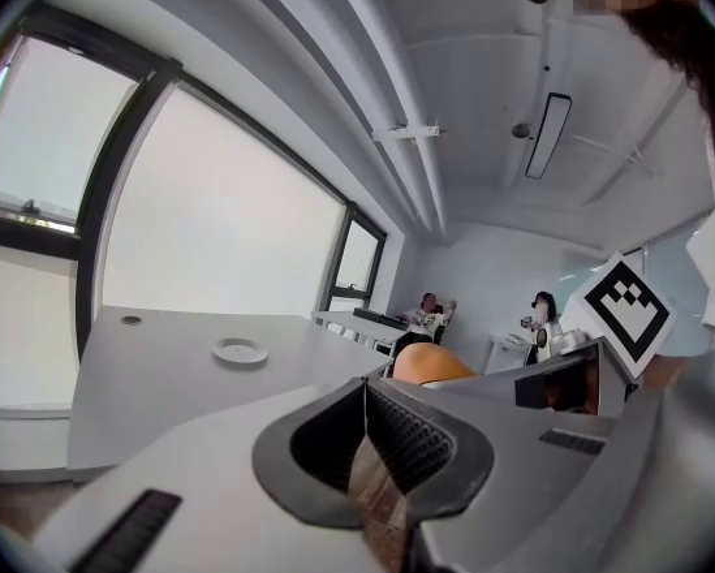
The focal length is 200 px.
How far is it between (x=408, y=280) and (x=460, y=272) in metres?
0.89

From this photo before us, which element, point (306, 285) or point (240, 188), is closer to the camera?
point (240, 188)

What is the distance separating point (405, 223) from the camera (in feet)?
8.05

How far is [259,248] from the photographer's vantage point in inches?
47.99

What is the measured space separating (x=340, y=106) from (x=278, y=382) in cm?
141.2

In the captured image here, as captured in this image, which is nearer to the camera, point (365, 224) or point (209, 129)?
point (209, 129)

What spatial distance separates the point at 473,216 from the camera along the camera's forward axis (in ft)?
9.73

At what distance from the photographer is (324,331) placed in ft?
3.07

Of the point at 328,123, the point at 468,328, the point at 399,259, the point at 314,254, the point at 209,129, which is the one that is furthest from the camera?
the point at 468,328

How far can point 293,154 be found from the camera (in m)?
1.15

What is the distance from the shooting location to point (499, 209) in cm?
275.7

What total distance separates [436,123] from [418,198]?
2.963 ft

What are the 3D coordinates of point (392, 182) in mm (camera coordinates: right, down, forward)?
(329, -982, 1703)

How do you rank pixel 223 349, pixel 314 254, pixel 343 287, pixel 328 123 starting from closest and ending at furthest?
pixel 223 349 < pixel 328 123 < pixel 314 254 < pixel 343 287

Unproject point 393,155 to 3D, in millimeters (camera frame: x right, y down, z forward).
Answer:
(258, -944, 1235)

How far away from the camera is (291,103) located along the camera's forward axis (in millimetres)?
730

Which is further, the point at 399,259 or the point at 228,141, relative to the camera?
the point at 399,259

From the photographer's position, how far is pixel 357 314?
1684 millimetres

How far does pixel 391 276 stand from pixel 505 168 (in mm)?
2435

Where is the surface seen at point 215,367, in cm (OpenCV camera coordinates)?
(-32.6, 18.9, 38.1)

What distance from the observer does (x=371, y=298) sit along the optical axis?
8.467 feet

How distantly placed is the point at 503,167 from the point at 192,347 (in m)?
3.72

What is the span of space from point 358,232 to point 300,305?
105.3cm
